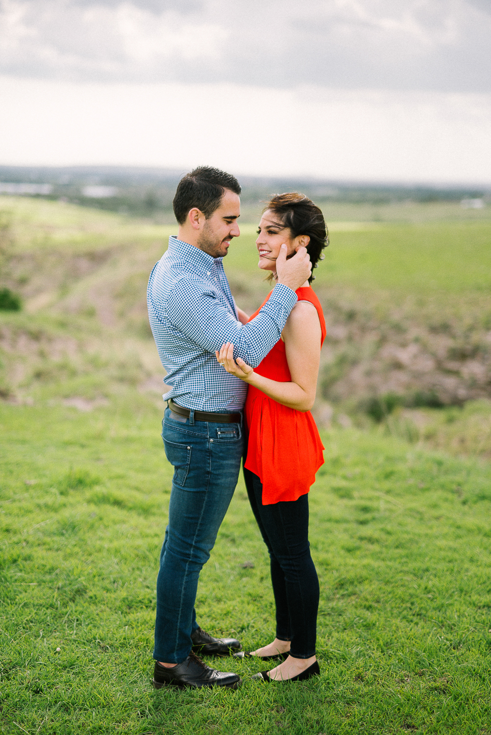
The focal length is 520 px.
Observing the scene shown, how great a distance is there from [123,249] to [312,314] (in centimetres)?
4018

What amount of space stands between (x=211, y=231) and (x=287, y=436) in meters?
1.20

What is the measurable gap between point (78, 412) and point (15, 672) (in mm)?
6242

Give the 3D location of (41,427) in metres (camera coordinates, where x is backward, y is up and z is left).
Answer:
(-7.90, -0.90, 3.10)

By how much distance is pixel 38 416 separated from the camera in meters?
8.55

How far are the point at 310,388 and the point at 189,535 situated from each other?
1.07 meters

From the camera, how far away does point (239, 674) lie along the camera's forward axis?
3.21 metres

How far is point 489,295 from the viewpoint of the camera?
23406 mm

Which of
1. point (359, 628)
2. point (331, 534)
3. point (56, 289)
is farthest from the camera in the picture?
point (56, 289)

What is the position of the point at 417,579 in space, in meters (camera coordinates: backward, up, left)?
(-4.32, -1.76, -1.43)

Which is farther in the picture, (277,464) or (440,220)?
(440,220)

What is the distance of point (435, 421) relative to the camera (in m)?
14.1

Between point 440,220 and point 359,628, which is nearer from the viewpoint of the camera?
point 359,628

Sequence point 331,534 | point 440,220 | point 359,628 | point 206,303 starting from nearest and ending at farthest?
point 206,303
point 359,628
point 331,534
point 440,220

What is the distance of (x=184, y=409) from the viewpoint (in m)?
2.88

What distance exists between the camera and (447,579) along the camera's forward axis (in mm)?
4285

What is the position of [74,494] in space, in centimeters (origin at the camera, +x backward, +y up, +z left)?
(-547, -134, 180)

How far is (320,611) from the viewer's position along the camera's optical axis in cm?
392

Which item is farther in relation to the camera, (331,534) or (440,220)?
(440,220)

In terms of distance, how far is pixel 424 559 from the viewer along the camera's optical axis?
4.60 metres

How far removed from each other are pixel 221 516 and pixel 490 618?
2.27 metres

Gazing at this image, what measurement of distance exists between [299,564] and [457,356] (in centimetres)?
1680

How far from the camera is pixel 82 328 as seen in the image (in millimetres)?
18344
